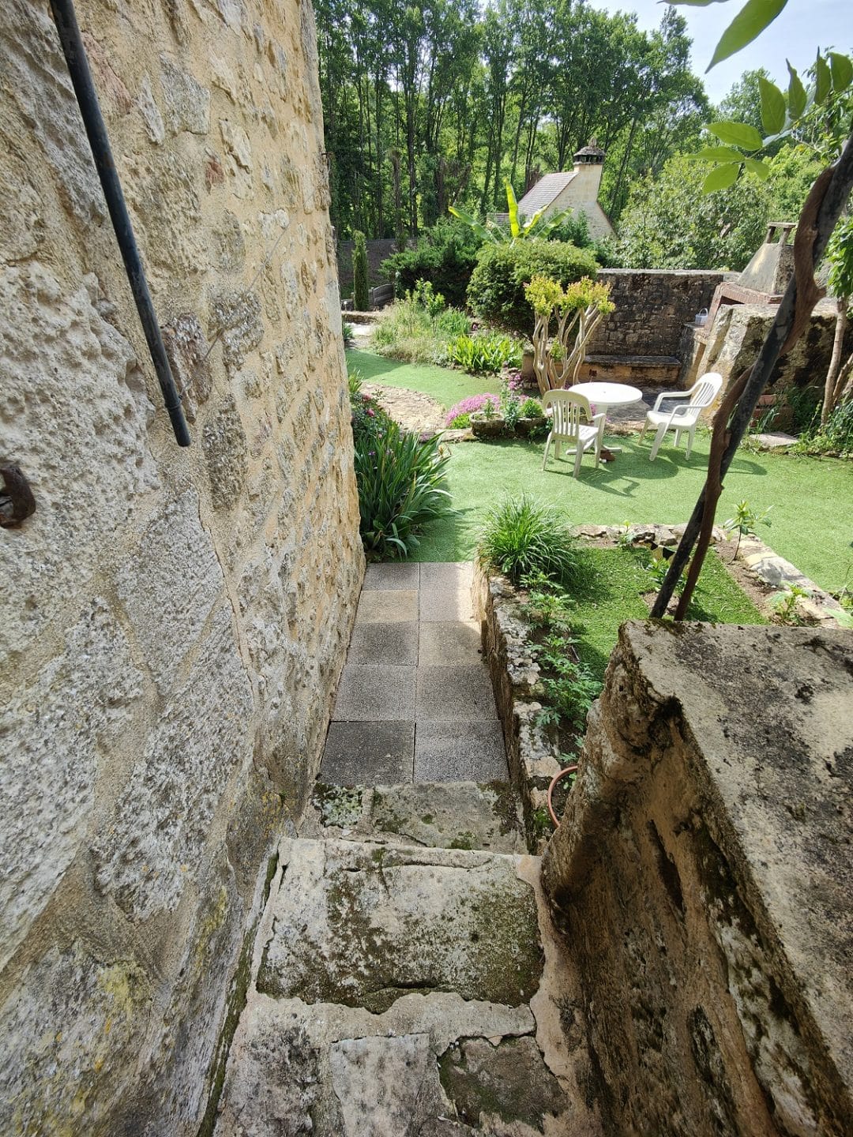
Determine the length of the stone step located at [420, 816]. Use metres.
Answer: 0.894 metres.
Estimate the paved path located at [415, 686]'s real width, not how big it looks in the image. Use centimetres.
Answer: 82.1 centimetres.
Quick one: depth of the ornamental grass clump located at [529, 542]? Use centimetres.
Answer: 438.0 centimetres.
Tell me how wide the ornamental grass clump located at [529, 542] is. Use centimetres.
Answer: 74.2 centimetres.
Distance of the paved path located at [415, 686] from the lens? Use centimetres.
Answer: 359.6 centimetres.
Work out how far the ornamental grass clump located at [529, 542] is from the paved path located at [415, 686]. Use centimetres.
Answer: 137.4 centimetres.
